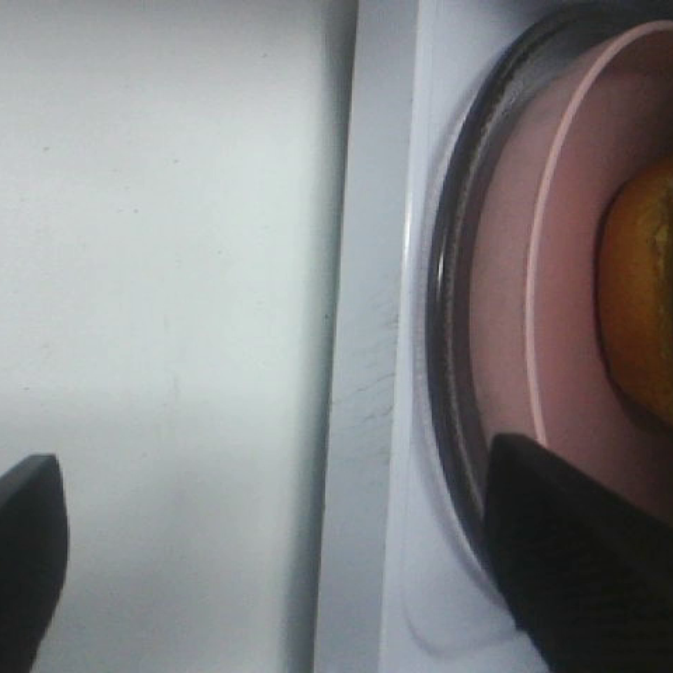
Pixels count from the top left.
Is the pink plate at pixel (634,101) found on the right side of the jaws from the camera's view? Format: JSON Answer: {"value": true}
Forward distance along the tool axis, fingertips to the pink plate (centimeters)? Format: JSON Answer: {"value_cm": 17.5}
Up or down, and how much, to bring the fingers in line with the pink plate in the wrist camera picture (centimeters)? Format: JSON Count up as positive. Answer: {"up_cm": 5.1}
